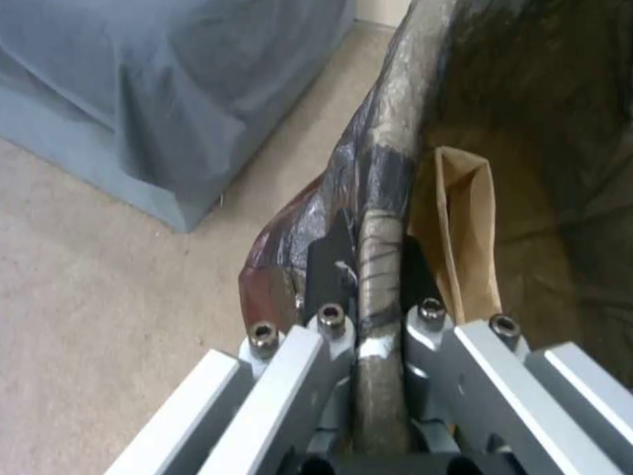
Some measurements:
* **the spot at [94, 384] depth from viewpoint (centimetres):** 45.6
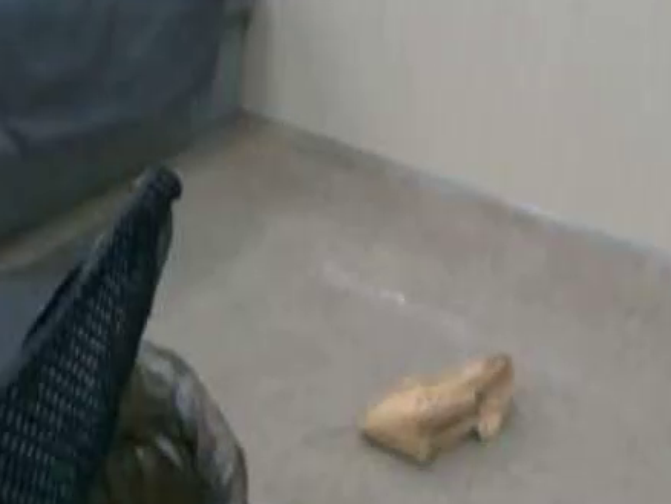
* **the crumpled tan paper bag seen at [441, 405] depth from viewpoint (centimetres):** 84.1
